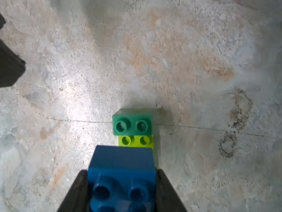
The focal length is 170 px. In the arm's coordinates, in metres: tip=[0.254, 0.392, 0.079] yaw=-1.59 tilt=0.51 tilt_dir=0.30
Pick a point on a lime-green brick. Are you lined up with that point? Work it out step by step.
Lime-green brick: pixel (136, 141)
Going straight down, the gripper lands at: (118, 179)
Error right in the image: about 0.006 m
Error up in the image: about 0.003 m
Image right, in the arm's axes = (cos(yaw), sin(yaw)) = (cos(-1.59), sin(-1.59)) = (-0.019, -1.000)
Image up, in the arm's axes = (-sin(yaw), cos(yaw)) = (1.000, -0.019)
Move = error right * image right + error up * image up = 0.006 * (-0.019, -1.000) + 0.003 * (1.000, -0.019) = (0.003, -0.006) m
Target = tip + move = (0.254, 0.392) + (0.003, -0.006) = (0.257, 0.386) m
Length of the move = sqrt(0.003^2 + (-0.006)^2) = 0.007 m
Lined up (within 0.02 m)? 0.007 < 0.02, so yes
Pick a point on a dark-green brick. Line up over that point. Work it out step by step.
Dark-green brick: pixel (132, 124)
Going straight down, the gripper lands at: (118, 179)
Error right in the image: about 0.003 m
Error up in the image: about 0.018 m
Image right, in the arm's axes = (cos(yaw), sin(yaw)) = (cos(-1.59), sin(-1.59)) = (-0.019, -1.000)
Image up, in the arm's axes = (-sin(yaw), cos(yaw)) = (1.000, -0.019)
Move = error right * image right + error up * image up = 0.003 * (-0.019, -1.000) + 0.018 * (1.000, -0.019) = (0.018, -0.003) m
Target = tip + move = (0.254, 0.392) + (0.018, -0.003) = (0.272, 0.389) m
Length of the move = sqrt(0.018^2 + (-0.003)^2) = 0.018 m
Lined up before the move (within 0.02 m)? 0.018 < 0.02, so yes
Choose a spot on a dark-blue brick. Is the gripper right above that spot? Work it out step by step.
Dark-blue brick: pixel (121, 184)
Going straight down, the gripper lands at: (118, 179)
Error right in the image: about 0.003 m
Error up in the image: about 0.003 m
Image right, in the arm's axes = (cos(yaw), sin(yaw)) = (cos(-1.59), sin(-1.59)) = (-0.019, -1.000)
Image up, in the arm's axes = (-sin(yaw), cos(yaw)) = (1.000, -0.019)
Move = error right * image right + error up * image up = 0.003 * (-0.019, -1.000) + 0.003 * (1.000, -0.019) = (0.003, -0.003) m
Target = tip + move = (0.254, 0.392) + (0.003, -0.003) = (0.257, 0.389) m
Length of the move = sqrt(0.003^2 + (-0.003)^2) = 0.004 m
Lined up (within 0.02 m)? 0.004 < 0.02, so yes
